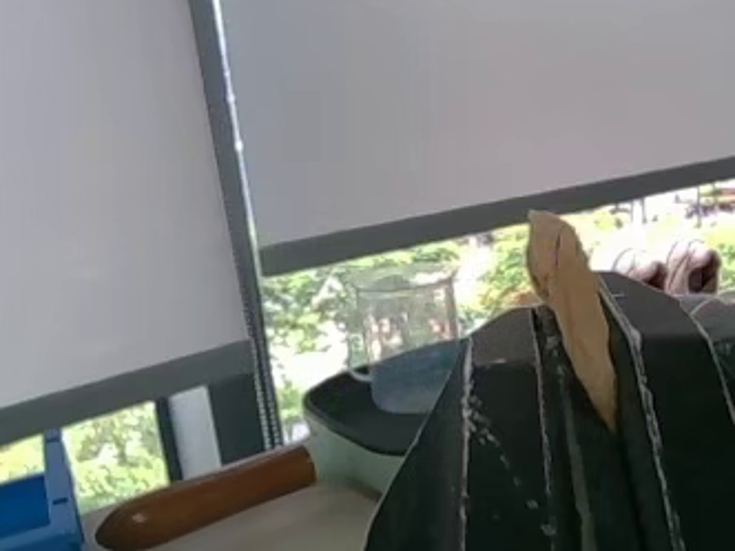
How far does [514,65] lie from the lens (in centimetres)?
88.6

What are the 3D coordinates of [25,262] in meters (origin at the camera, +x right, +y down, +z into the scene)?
(-0.260, -0.011, 0.714)

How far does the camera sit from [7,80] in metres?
0.69

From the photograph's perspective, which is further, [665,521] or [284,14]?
[284,14]

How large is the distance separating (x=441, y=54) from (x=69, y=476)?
52.5 cm

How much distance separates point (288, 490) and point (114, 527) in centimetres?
11.4

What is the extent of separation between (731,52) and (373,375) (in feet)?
2.04

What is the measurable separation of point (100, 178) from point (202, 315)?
0.14 metres

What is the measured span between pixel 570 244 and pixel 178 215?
0.69m

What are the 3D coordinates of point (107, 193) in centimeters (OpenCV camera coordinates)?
(-20.3, -6.6, 72.8)

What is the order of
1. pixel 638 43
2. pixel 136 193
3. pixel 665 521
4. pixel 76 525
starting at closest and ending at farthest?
pixel 665 521 < pixel 76 525 < pixel 136 193 < pixel 638 43

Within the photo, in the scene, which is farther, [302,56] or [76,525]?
[302,56]

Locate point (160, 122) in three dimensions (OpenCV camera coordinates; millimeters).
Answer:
(-164, -124, 733)

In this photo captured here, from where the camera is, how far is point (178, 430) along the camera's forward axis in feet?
3.15

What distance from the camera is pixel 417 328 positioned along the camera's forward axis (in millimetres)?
660

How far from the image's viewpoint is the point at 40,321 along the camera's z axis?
0.73 metres

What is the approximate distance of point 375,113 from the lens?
2.763ft

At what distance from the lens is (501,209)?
914mm

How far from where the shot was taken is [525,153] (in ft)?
2.99

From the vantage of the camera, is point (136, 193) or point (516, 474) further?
point (136, 193)

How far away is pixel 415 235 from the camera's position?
882 millimetres

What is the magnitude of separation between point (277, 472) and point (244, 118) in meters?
0.32

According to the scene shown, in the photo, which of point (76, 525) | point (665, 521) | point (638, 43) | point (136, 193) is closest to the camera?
point (665, 521)
